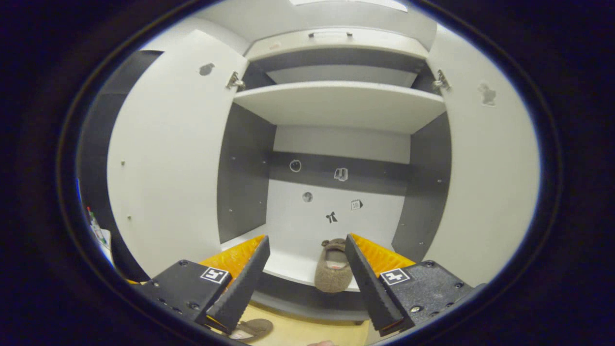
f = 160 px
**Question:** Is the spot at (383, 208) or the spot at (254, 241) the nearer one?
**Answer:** the spot at (254, 241)

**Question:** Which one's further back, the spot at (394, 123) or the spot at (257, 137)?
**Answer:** the spot at (257, 137)

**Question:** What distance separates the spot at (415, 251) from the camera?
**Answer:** 24.8 cm

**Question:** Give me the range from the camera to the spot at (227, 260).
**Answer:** 8.9 cm

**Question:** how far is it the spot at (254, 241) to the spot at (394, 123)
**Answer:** 43.9 cm

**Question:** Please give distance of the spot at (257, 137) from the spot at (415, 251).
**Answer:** 56.6 cm

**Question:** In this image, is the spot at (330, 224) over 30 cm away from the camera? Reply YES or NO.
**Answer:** YES

